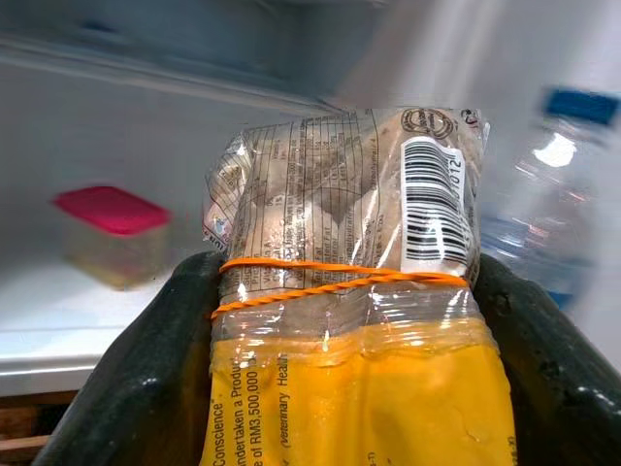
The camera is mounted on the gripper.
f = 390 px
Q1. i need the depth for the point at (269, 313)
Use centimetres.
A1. 6.7 centimetres

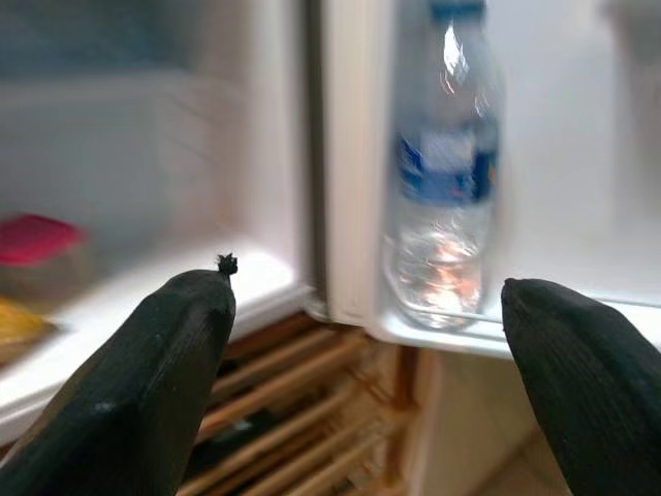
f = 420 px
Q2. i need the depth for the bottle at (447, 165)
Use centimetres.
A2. 27.9 centimetres

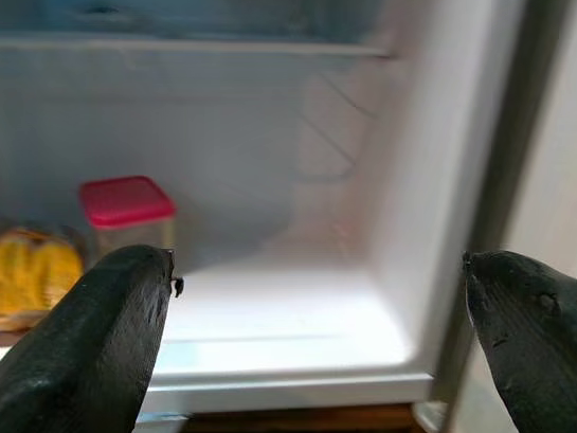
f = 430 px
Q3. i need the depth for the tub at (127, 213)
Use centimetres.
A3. 33.2 centimetres

